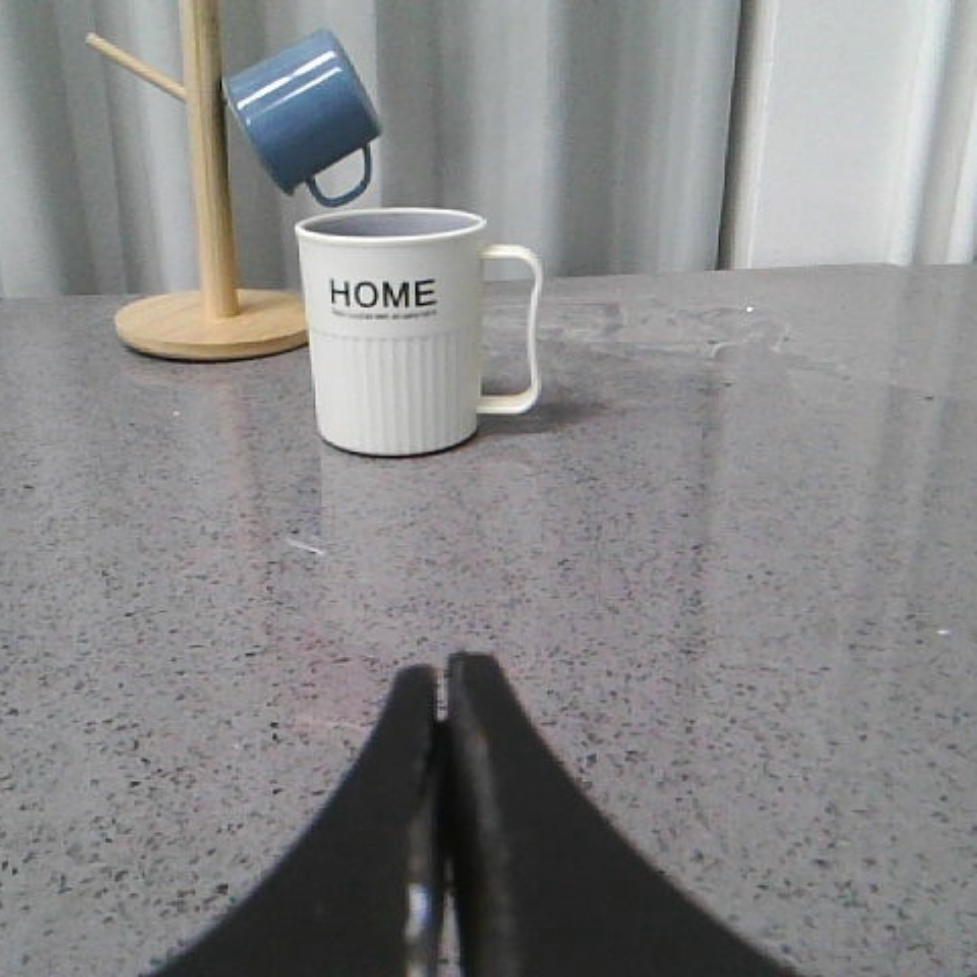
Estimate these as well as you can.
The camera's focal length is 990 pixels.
finger-to-cup at (391, 275) gap: 28.8 cm
